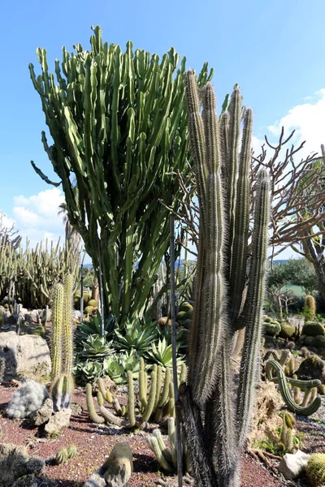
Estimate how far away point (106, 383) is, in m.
5.090
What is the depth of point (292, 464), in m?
3.326
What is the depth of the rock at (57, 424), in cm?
373.0
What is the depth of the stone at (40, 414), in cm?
377.3
